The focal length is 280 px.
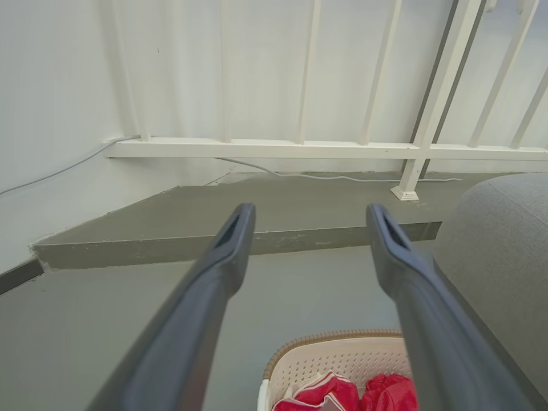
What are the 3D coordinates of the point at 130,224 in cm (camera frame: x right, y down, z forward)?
(-34.2, 4.5, 69.8)

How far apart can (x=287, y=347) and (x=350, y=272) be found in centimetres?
35.8

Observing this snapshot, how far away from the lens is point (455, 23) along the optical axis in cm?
63.9

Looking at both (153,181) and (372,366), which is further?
(153,181)

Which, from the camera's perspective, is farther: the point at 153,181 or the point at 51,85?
the point at 153,181

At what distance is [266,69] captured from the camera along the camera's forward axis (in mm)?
822

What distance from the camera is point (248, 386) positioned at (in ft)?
1.57

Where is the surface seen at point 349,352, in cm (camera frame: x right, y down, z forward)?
(11.0, 21.7, 40.6)

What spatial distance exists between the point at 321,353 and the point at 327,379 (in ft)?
0.20

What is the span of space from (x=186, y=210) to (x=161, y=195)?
0.359 feet

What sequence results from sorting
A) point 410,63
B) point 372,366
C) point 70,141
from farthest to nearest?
point 410,63 > point 70,141 > point 372,366

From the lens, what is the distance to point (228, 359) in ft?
1.69

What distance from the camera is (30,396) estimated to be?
452mm

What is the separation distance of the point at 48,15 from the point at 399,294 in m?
0.68

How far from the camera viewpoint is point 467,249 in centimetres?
50.7

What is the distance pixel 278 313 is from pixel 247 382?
145 millimetres

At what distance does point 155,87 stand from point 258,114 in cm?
31.6

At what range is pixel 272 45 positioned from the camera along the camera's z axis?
78.5cm

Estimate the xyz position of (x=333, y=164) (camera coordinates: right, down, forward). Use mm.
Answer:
(214, -149, 986)

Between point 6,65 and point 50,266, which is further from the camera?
point 50,266

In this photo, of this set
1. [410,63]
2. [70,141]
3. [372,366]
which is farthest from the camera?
[410,63]

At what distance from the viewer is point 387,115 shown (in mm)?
904

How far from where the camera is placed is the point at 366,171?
39.97 inches
